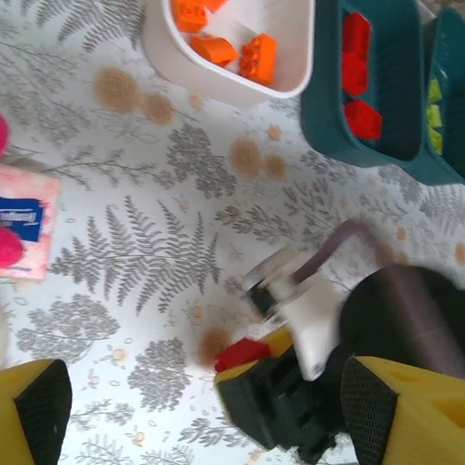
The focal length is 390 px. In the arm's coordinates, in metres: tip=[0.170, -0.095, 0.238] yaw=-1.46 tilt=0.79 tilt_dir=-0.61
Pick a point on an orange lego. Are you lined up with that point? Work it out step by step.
Orange lego: pixel (260, 51)
Where the gripper would land, going straight down: (32, 311)
Offset right in the image ≈ 0.196 m
Offset up in the image ≈ 0.246 m
Image right, in the arm's axes = (cos(yaw), sin(yaw)) = (cos(-1.46), sin(-1.46)) = (0.111, -0.994)
Image up, in the arm's axes = (-sin(yaw), cos(yaw)) = (0.994, 0.111)
Move = offset right × image right + offset up × image up = 0.196 × (0.111, -0.994) + 0.246 × (0.994, 0.111) = (0.266, -0.168) m
Target = tip + move = (0.170, -0.095) + (0.266, -0.168) = (0.436, -0.263) m
Distance to move = √(0.266² + (-0.168)²) = 0.315 m
Lined up (within 0.02 m)? 0.315 ≥ 0.02, so no
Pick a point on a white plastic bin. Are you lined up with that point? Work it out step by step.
White plastic bin: pixel (282, 16)
Where the gripper would land, going straight down: (32, 311)
Offset right in the image ≈ 0.234 m
Offset up in the image ≈ 0.300 m
Image right, in the arm's axes = (cos(yaw), sin(yaw)) = (cos(-1.46), sin(-1.46)) = (0.111, -0.994)
Image up, in the arm's axes = (-sin(yaw), cos(yaw)) = (0.994, 0.111)
Move = offset right × image right + offset up × image up = 0.234 × (0.111, -0.994) + 0.300 × (0.994, 0.111) = (0.324, -0.199) m
Target = tip + move = (0.170, -0.095) + (0.324, -0.199) = (0.494, -0.294) m
Distance to move = √(0.324² + (-0.199)²) = 0.380 m
Lined up (within 0.02 m)? 0.380 ≥ 0.02, so no
